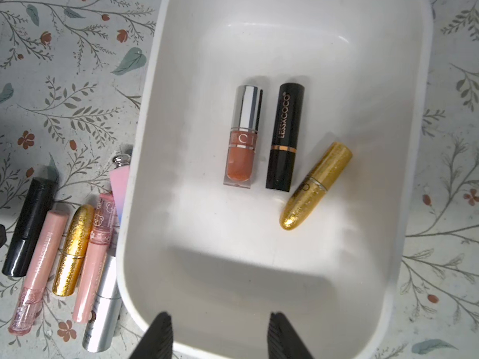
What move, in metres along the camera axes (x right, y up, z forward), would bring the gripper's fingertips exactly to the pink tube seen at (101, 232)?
-0.107, 0.008, 0.133
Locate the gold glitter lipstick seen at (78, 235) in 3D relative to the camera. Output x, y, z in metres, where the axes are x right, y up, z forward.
-0.127, -0.046, 0.229
